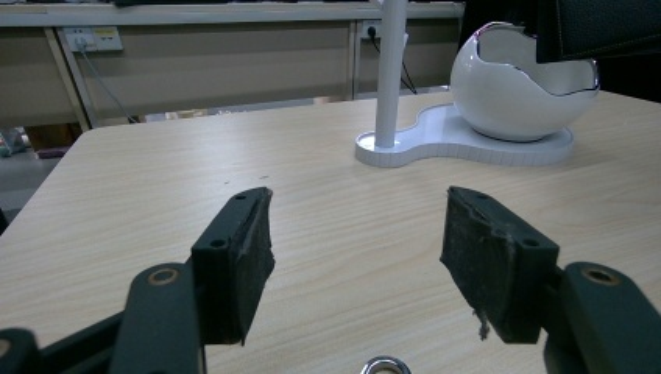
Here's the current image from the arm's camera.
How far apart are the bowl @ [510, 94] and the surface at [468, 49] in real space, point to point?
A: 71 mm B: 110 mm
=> A
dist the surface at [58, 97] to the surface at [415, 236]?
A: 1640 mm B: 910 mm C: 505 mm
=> A
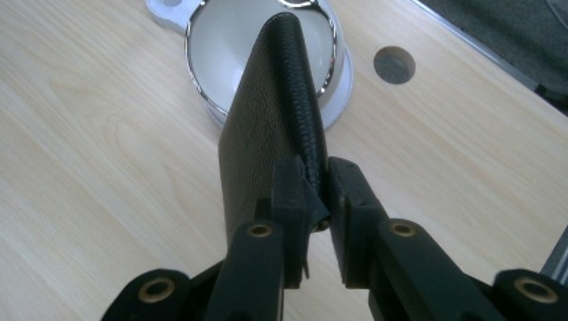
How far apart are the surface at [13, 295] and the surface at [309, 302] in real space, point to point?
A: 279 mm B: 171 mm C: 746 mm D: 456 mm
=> A
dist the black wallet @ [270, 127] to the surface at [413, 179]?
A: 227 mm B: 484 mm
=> A
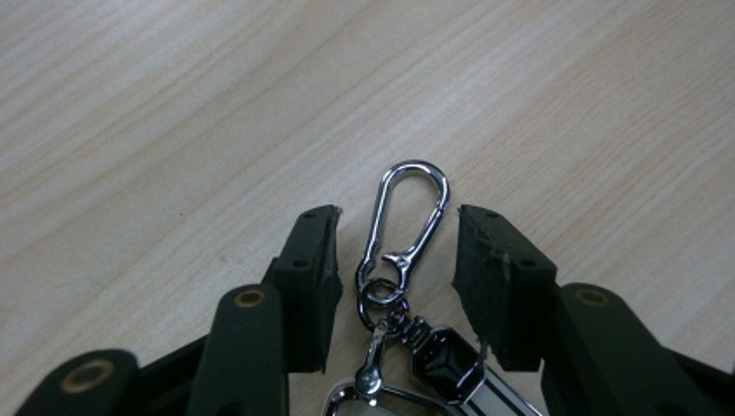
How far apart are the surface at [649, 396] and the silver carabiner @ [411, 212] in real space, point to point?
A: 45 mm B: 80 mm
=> B
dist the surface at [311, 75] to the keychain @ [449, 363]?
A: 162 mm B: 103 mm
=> B
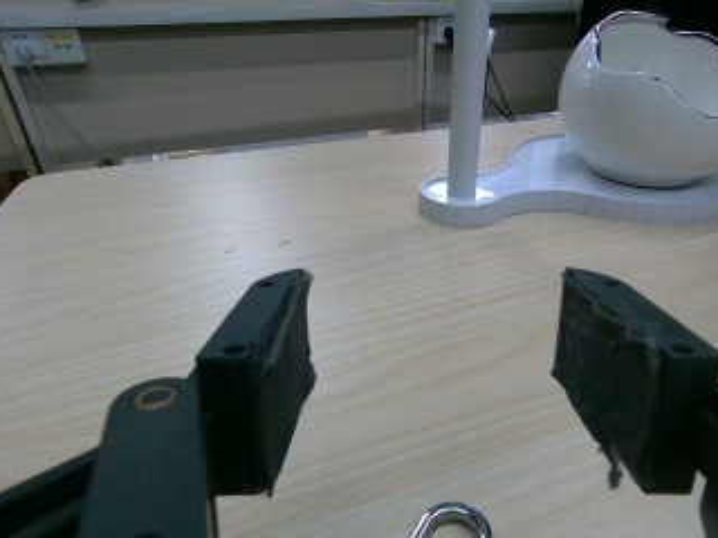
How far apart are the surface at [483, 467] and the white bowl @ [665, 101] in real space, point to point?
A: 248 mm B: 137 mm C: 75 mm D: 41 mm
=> A
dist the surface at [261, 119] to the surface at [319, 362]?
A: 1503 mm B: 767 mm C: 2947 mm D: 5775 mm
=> A
